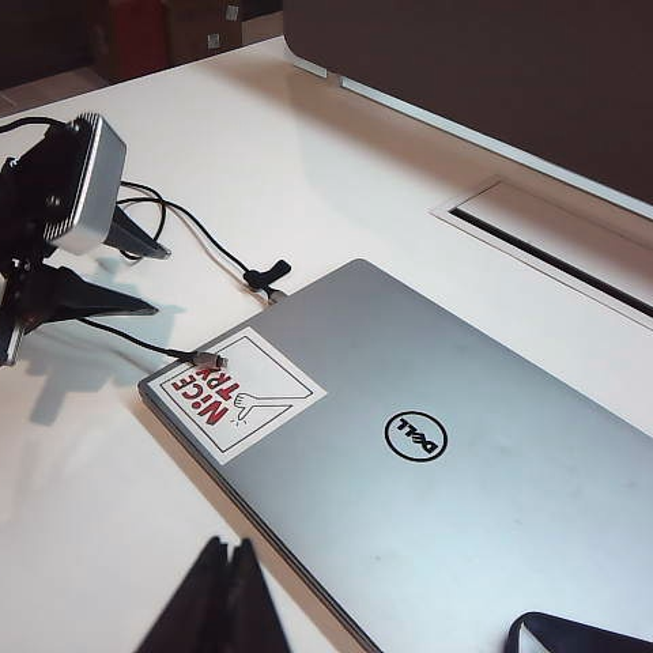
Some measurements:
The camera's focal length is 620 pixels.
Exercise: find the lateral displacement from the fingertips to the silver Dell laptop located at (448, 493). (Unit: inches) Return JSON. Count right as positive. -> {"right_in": 3.9}
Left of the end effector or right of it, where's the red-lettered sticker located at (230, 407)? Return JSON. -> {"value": "left"}
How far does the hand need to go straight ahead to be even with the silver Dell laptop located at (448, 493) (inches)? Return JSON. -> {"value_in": 8.1}
